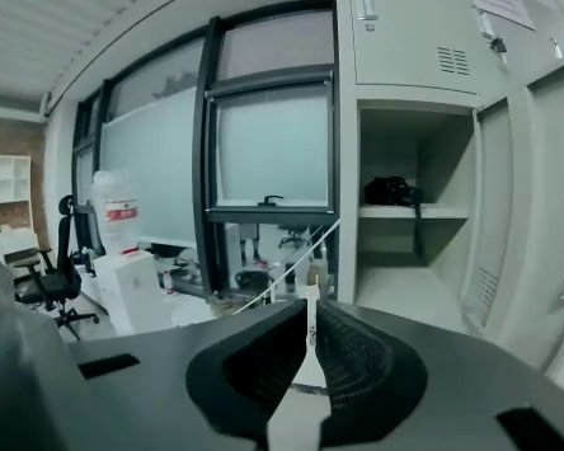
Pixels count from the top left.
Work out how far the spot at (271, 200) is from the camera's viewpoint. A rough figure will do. Approximately 119 centimetres.
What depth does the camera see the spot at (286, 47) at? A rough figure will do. 96 centimetres or so.
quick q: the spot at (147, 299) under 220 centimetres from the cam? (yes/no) yes
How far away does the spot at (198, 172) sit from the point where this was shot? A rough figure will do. 121 centimetres.
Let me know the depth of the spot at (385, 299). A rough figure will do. The spot at (385, 299) sits about 39 centimetres away.
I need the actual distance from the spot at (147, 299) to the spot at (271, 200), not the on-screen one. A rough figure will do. About 98 centimetres apart.
